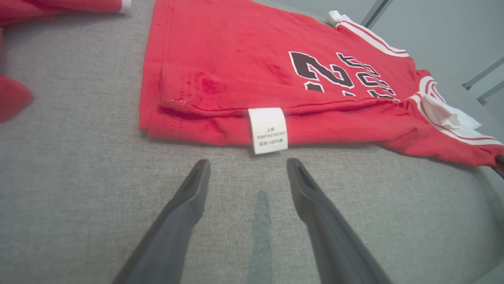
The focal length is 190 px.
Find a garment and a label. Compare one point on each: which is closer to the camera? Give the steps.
Garment: at (242, 55), depth: about 18.1 cm
Label: at (266, 117), depth: about 13.1 cm
Compare the depths: 13.1 < 18.1
Closer to the camera: label
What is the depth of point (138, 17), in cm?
17.1
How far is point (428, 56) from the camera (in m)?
0.881
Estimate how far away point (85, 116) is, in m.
0.111
